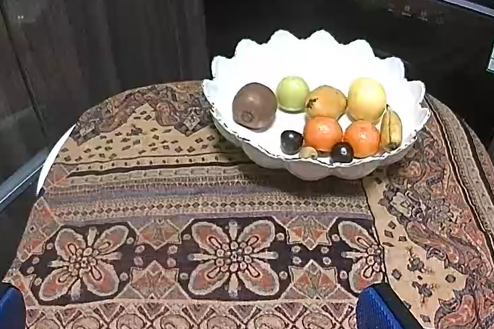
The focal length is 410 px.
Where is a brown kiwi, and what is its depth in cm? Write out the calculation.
Position in the image: (254, 105)
Opposite edges: (234, 99), (275, 113)
Size in the image = √((275 - 234)² + (113 - 99)²) = 43 px
Actual size ≈ 5.5 cm
Distance from the camera = focal length × actual size / size in the image = 410 × 5.5 / 43 = 52.4 cm
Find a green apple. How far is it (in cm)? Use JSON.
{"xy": [291, 92], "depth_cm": 52.5}
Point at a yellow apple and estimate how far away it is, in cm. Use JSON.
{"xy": [367, 99], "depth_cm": 48.7}
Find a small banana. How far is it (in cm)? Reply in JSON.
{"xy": [391, 129], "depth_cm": 43.1}
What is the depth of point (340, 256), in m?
0.383
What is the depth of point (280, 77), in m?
0.581
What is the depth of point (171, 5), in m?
0.774
